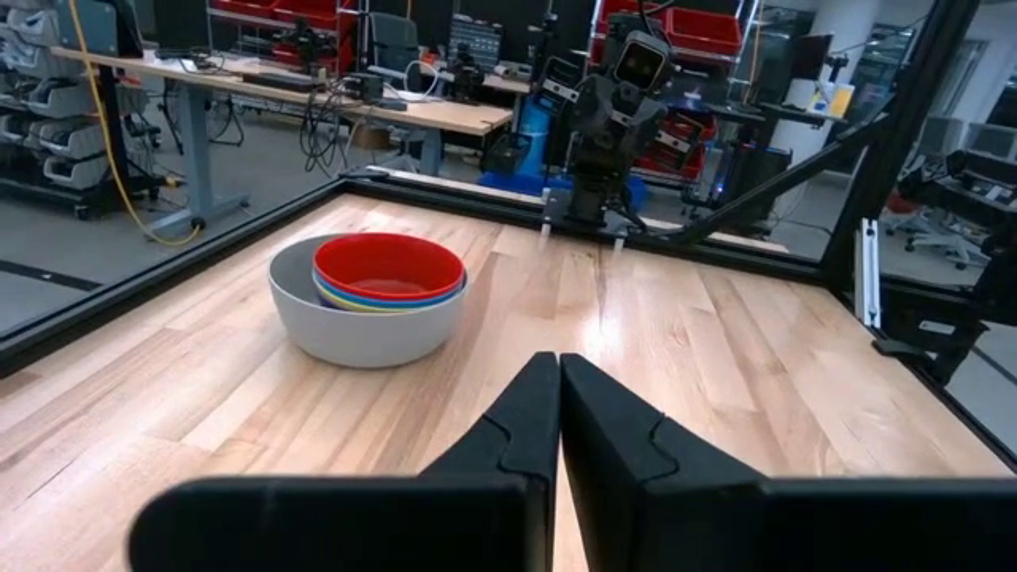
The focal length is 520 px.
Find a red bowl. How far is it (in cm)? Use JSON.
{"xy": [383, 267], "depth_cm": 46.8}
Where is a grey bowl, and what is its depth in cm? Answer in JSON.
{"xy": [358, 340], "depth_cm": 37.0}
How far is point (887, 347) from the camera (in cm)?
57.4
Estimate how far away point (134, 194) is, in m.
2.657
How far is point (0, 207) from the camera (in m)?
2.454
